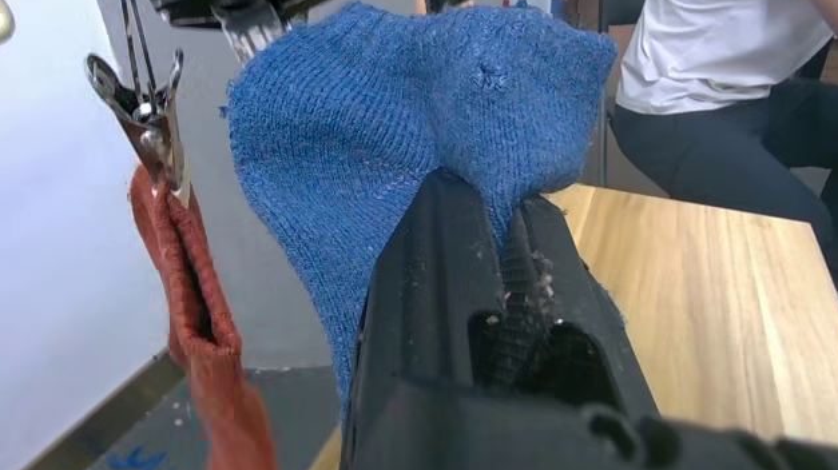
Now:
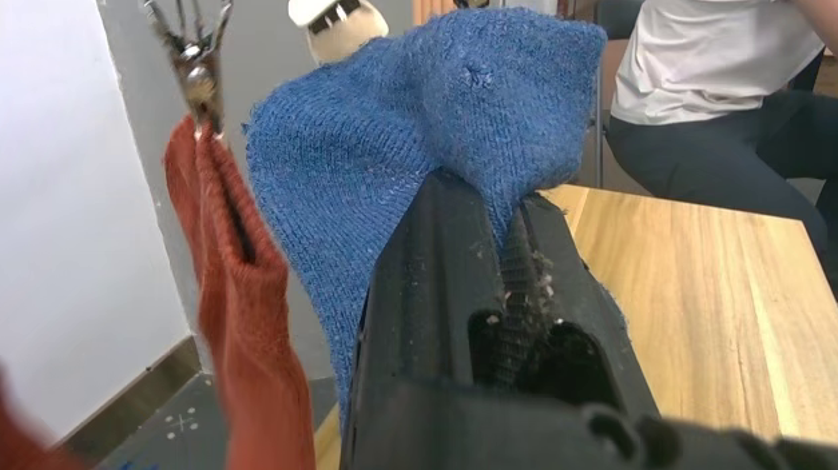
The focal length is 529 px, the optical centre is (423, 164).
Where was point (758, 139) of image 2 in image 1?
[764, 129]
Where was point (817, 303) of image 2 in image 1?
[824, 312]
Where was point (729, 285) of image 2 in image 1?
[735, 291]
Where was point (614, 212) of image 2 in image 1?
[619, 213]
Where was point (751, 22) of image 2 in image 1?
[761, 10]
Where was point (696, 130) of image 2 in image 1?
[702, 120]
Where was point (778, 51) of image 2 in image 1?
[787, 40]
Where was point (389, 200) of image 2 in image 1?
moved
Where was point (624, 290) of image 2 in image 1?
[630, 295]
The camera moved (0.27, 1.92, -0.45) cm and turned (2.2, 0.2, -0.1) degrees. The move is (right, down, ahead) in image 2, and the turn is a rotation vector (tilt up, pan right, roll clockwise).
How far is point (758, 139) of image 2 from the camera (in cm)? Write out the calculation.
Match in image 1: (764, 129)
Lens distortion: small
With the camera's turn undone = (764, 129) rotated by (-2.2, -0.2, 0.1) degrees = (761, 150)
Shift in y = 150 - 139 = 11 px
Pixels from centre = 150 - 164 = -14 px
Depth = (focal length × move down - pixels from centre × move ahead) / shift = (529 × 1.92 - (-14) × (-0.45)) / 11 = (1015.68 - 6.3) / 11 = 1009.38 / 11 = 91.8 cm
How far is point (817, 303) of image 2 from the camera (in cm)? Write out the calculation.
Match in image 1: (824, 312)
Lens distortion: too large to triangulate
Depth ≈ 34.2 cm
